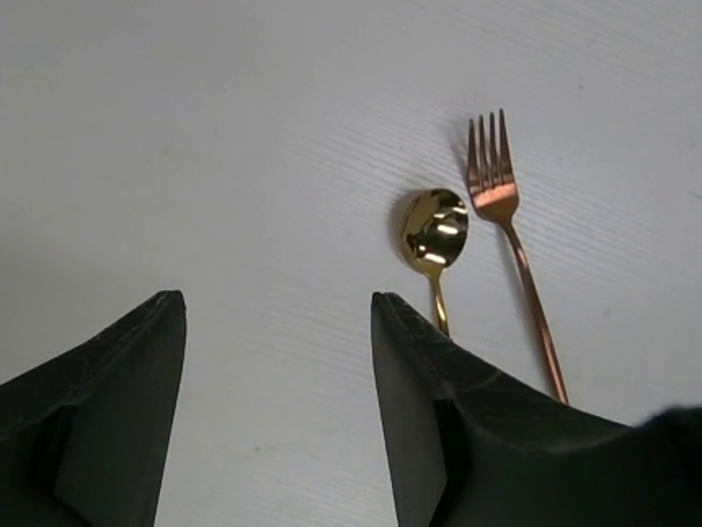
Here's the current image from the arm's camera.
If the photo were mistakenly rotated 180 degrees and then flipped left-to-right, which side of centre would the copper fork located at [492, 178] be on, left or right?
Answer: right
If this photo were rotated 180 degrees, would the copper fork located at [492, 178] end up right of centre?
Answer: no
